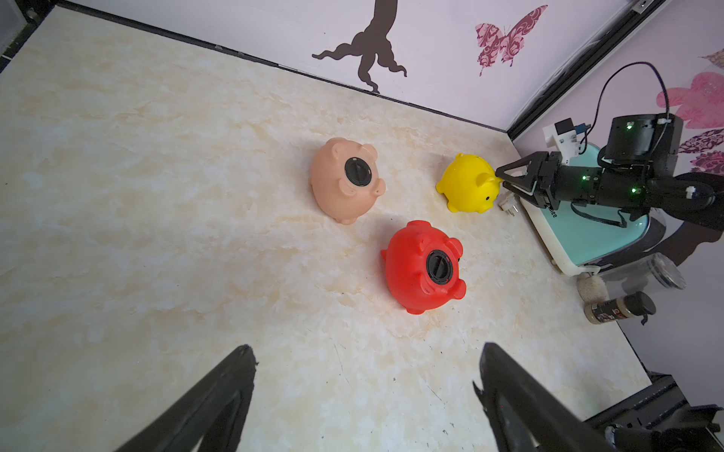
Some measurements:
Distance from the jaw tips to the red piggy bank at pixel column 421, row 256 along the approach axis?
20.8 cm
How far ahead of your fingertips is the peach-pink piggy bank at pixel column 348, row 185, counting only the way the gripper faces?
26.4 cm
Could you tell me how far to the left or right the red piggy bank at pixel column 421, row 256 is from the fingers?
Right 7.3 cm
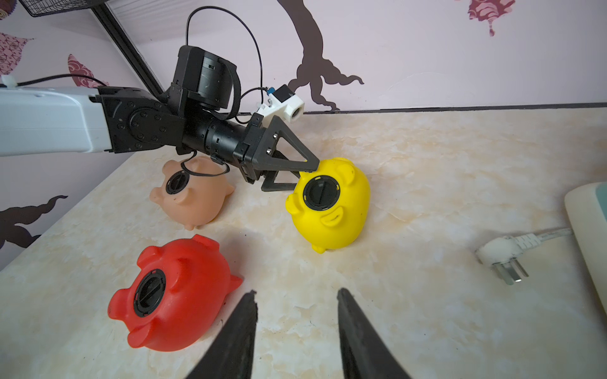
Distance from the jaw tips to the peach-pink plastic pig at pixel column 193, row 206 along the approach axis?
22.4 cm
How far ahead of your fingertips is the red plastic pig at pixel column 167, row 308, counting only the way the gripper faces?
7.6 cm
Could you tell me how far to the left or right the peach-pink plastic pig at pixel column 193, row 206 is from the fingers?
Left 16.6 cm
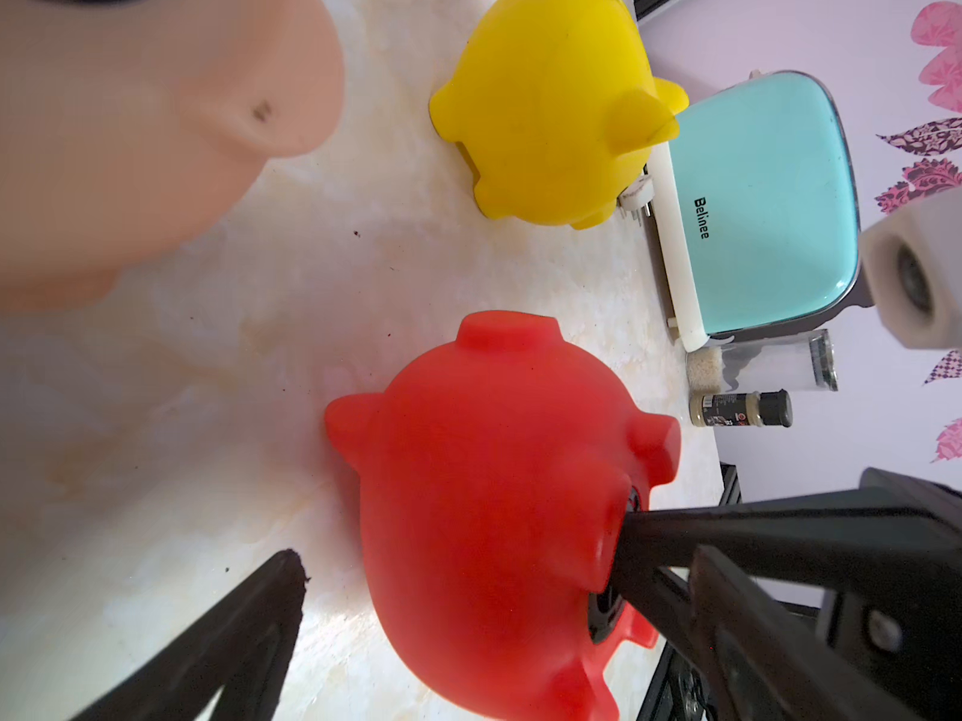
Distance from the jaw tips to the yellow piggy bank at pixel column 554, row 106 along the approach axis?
15.3 cm
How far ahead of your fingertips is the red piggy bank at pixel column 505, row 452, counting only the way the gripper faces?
2.0 cm
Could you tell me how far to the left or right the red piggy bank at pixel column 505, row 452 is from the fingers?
Right 0.4 cm
